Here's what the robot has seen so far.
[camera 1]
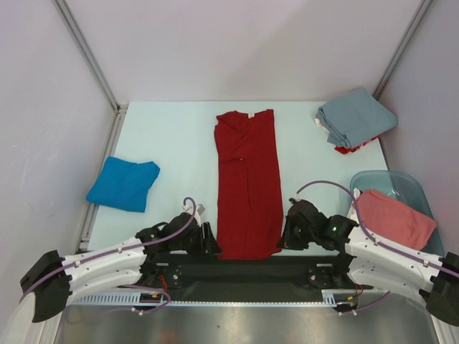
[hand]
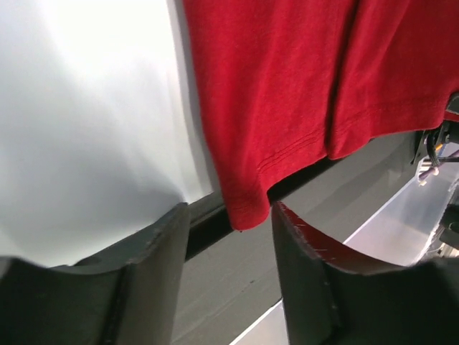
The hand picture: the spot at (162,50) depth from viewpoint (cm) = 11.1
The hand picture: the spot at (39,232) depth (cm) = 10.7
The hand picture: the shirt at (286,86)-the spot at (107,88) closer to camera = spot at (107,88)
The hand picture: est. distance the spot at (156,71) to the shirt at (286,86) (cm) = 7.8
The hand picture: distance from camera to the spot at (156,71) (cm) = 11.3
